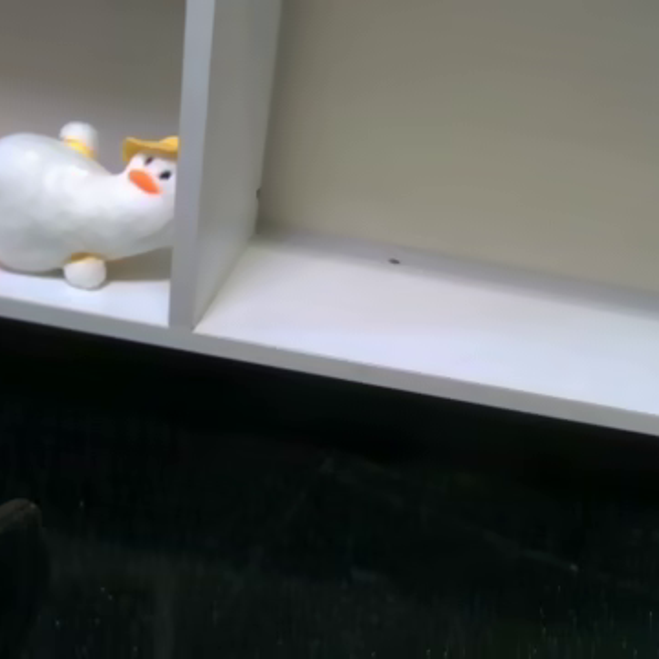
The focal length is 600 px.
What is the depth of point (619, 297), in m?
0.48
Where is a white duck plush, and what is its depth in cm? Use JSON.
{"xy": [64, 216], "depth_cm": 31.4}
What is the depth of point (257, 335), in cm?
31.8
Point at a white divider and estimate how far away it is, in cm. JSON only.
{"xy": [231, 26], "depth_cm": 28.1}
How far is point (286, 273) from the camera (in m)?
0.41
